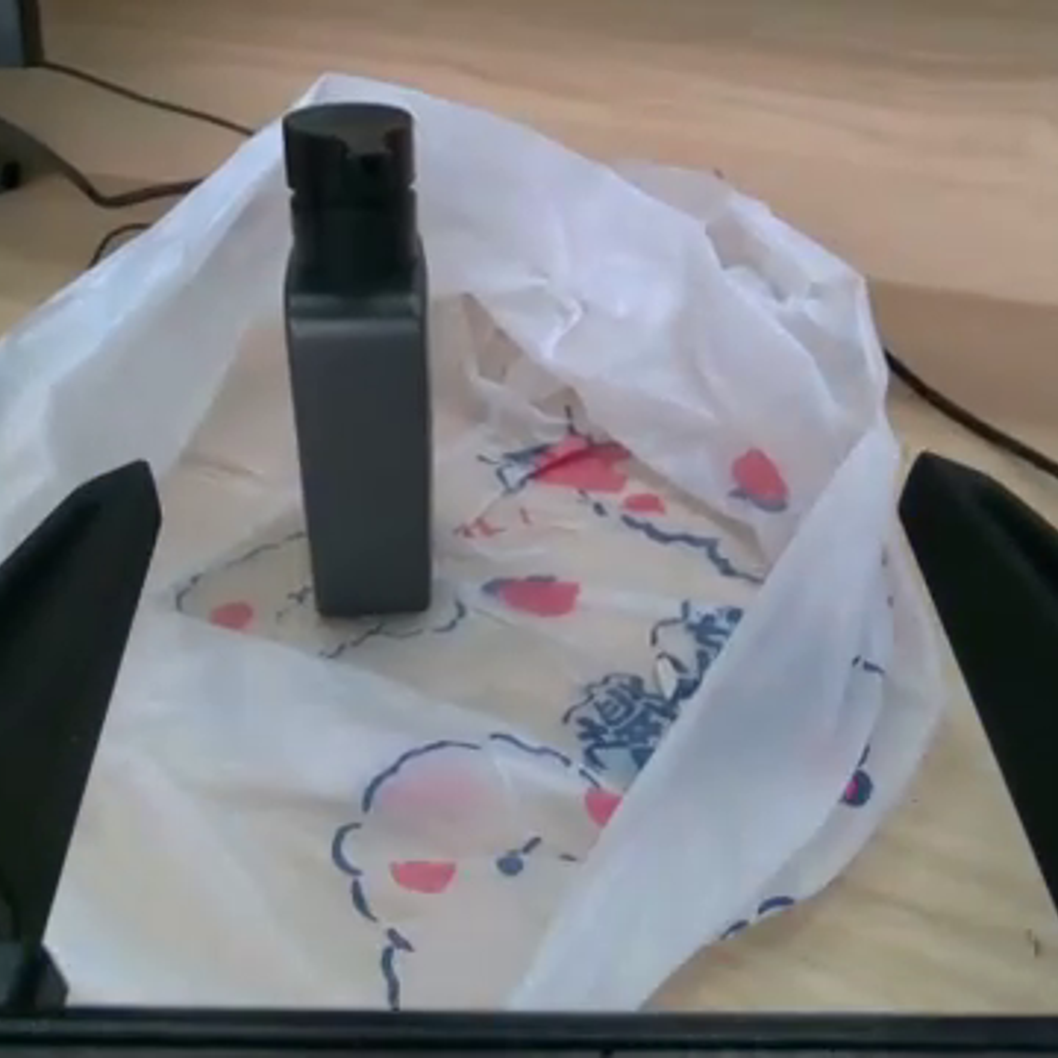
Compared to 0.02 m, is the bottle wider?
yes
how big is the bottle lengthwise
Best guess, 0.140 m.
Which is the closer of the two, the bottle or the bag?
It looks like the bottle is nearer.
